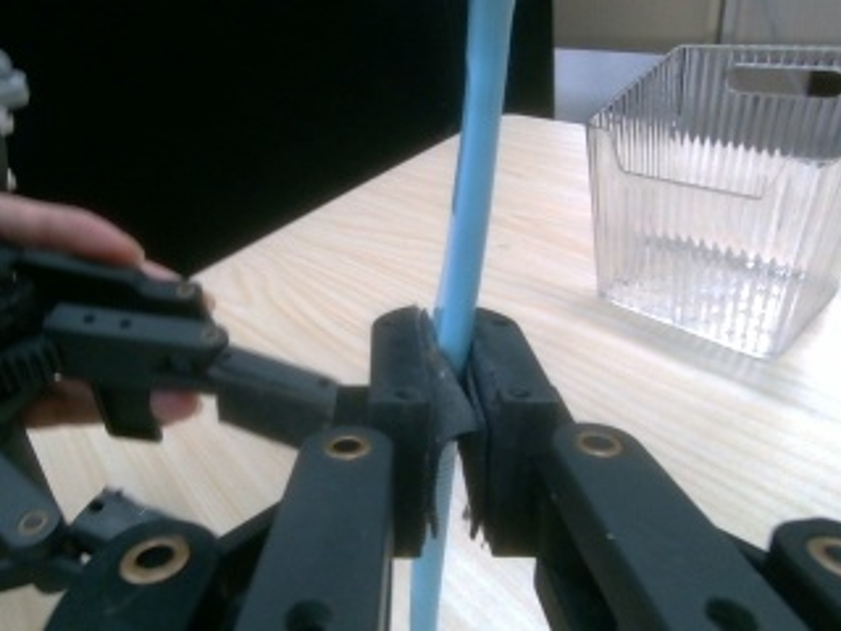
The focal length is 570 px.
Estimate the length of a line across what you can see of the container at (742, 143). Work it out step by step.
Physical size ~ 14.1 cm
Edges: (668, 322), (777, 49)
Size in the image = sqrt((777 - 668)**2 + (322 - 49)**2) = 294 px
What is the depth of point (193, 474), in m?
0.295
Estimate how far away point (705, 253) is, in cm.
26.3
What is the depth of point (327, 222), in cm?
48.5
